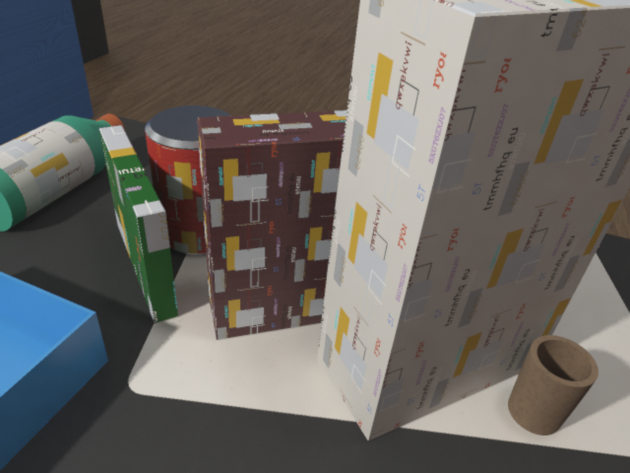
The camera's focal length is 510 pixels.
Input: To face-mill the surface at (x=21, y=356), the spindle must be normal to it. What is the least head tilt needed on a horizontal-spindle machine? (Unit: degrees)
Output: 90
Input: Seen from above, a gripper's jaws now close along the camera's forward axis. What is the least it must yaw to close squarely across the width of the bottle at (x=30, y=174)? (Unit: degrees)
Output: 68
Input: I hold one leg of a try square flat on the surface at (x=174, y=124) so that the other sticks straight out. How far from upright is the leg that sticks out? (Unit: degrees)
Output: 0
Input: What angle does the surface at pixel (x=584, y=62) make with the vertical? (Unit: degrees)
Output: 0
